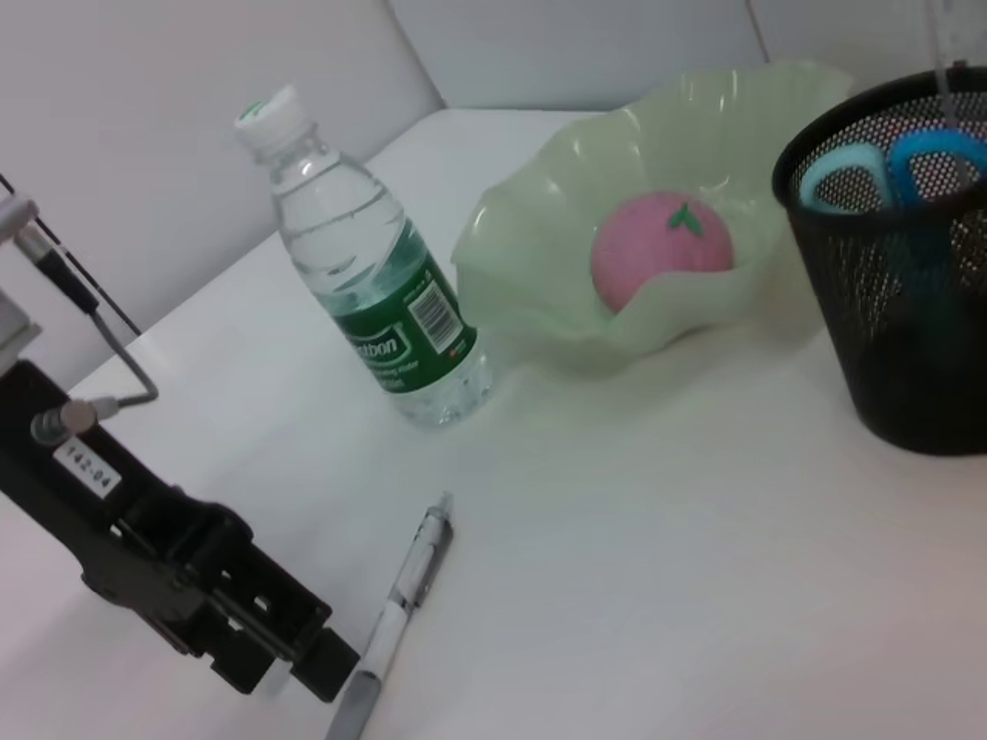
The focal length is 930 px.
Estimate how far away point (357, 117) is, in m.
0.881
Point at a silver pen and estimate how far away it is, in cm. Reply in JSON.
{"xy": [404, 578], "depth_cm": 39.6}
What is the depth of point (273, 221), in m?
0.879
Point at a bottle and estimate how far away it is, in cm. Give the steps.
Position in the image: (378, 293)
Opposite edges: (255, 105), (469, 411)
Size in pixels = √((469 − 255)² + (411 − 105)²) = 373 px
Actual size ≈ 17.8 cm
Depth = focal length × actual size / size in pixels = 930 × 17.8 / 373 = 44.4 cm
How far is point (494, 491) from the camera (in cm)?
42.6
